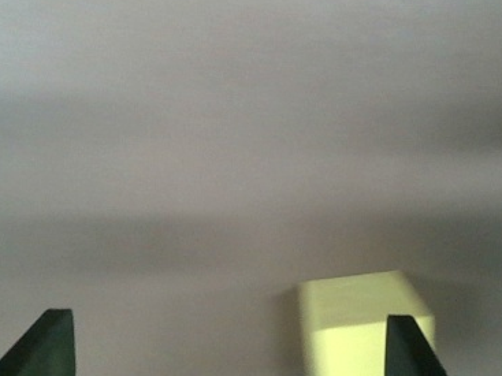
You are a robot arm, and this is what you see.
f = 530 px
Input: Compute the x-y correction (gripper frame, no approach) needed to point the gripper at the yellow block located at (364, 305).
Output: To line the gripper up with the yellow block located at (364, 305) in its own frame, it should move 6.7 cm to the right and 4.3 cm down.
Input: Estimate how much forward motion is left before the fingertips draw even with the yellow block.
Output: Measured along the approach axis, the fingertips are short of the yellow block by 13.4 cm.
